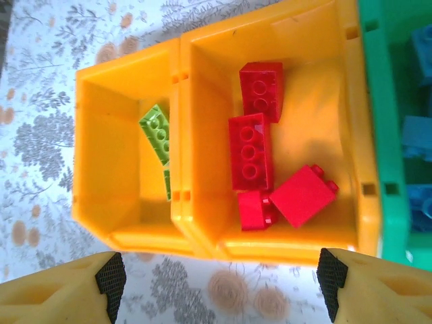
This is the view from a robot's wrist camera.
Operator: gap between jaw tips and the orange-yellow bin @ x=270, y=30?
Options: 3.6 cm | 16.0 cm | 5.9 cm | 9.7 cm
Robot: 16.0 cm
